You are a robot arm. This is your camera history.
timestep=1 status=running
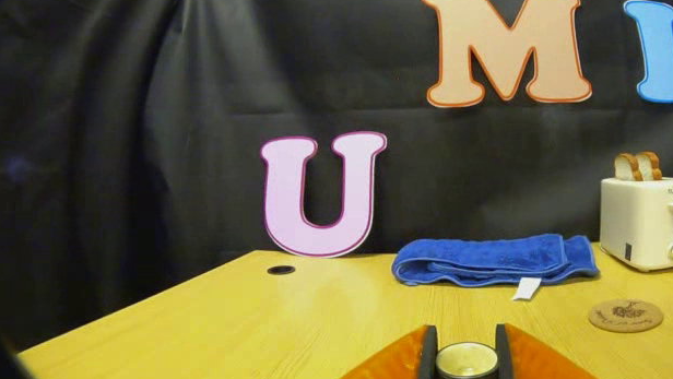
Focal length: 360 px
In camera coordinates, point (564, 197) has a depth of 0.592m.
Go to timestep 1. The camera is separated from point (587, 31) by 0.536m.
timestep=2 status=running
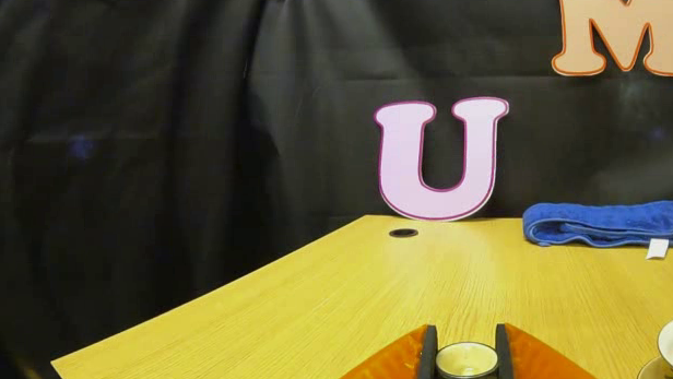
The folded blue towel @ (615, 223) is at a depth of 0.426m.
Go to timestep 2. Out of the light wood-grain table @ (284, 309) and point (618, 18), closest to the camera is the light wood-grain table @ (284, 309).
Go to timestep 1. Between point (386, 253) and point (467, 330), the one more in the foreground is point (467, 330).
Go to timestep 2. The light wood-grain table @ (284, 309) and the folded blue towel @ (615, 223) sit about 0.510m from each other.
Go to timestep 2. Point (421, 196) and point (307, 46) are 0.509m apart.
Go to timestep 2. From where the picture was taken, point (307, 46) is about 0.826m away.
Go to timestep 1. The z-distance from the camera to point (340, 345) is 0.339m.
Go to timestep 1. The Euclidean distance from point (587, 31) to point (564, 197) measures 0.431m.
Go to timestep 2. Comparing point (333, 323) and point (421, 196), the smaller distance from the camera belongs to point (333, 323).
